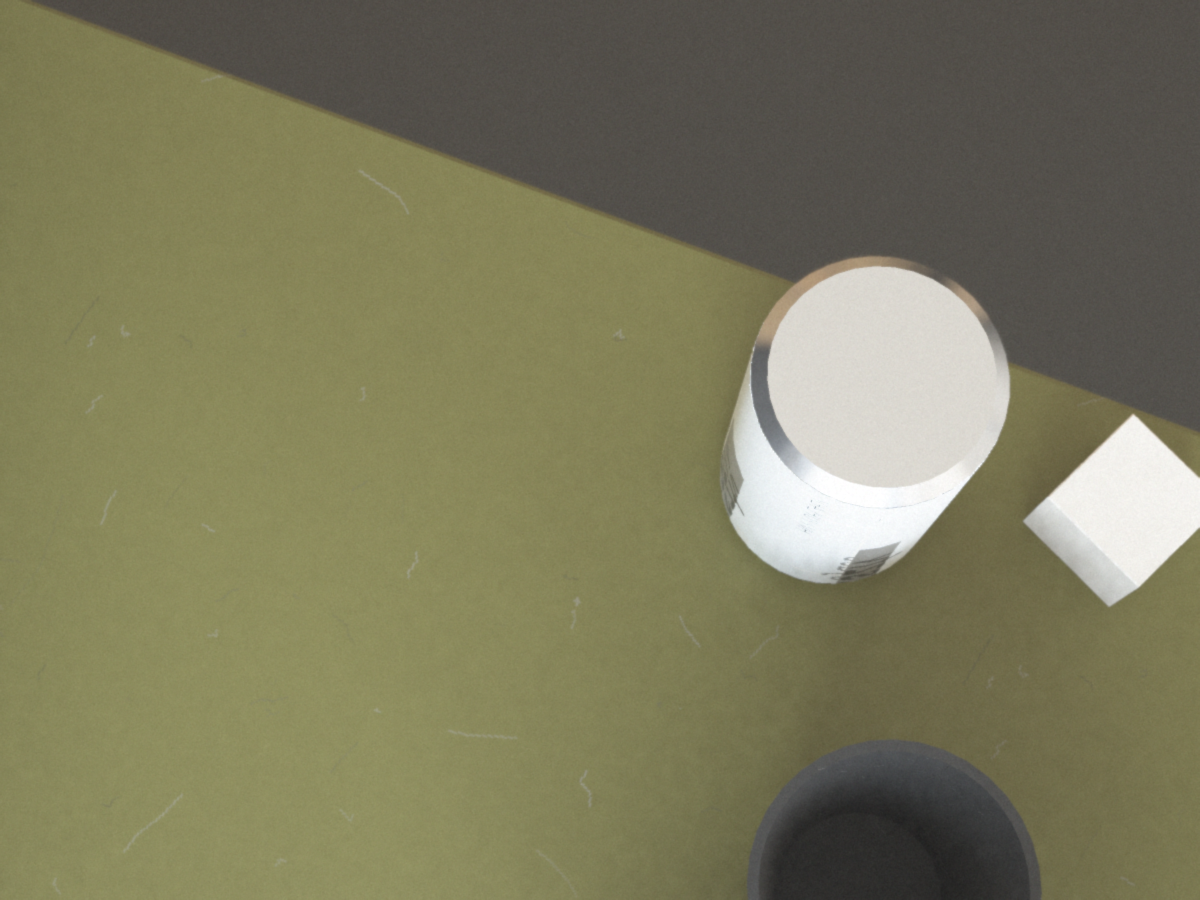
distance from camera to the block at pixel [1120, 511]? -> The depth is 644 mm.
How far does the camera sit from the can at pixel [860, 417]? -> About 561 mm from the camera.
The spot at [1056, 542] is how far from the camera? -> Roughly 669 mm.
What is the distance between the camera and the spot at [730, 505]? -> About 662 mm.
